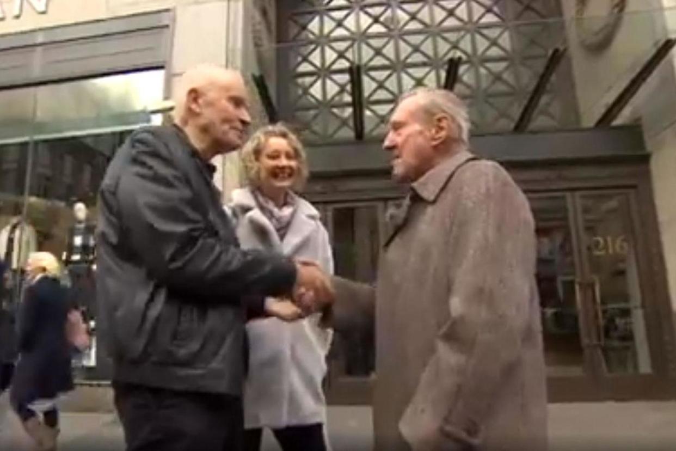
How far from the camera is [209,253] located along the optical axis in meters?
1.66

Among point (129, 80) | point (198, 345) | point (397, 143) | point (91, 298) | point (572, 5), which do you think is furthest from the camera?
point (572, 5)

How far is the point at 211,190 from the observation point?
1.83 m

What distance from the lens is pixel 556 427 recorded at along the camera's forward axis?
5.35 m

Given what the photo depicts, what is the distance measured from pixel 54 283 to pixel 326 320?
11.0 feet

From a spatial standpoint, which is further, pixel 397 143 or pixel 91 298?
pixel 91 298

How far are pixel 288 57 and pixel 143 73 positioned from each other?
209 centimetres

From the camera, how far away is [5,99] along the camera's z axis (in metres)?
7.64

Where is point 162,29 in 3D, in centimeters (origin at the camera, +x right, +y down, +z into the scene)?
(-195, -217, 723)

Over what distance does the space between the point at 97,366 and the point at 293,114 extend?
4.92 meters

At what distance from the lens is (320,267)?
2215 mm

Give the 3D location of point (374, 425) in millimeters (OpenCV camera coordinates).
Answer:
(112, 616, 2010)

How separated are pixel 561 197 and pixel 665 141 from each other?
50.7 inches

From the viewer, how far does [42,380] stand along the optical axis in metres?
4.60

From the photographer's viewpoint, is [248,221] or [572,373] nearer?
[248,221]

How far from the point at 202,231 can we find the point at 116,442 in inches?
91.9

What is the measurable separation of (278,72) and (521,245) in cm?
699

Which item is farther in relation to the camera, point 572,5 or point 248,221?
point 572,5

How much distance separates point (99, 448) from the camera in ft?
15.0

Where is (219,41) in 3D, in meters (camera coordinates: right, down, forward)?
(-1.28, -1.99, 7.04)

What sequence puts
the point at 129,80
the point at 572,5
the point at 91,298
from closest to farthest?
1. the point at 91,298
2. the point at 129,80
3. the point at 572,5

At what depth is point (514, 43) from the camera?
8.48 meters

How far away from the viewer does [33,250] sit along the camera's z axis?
7070 millimetres
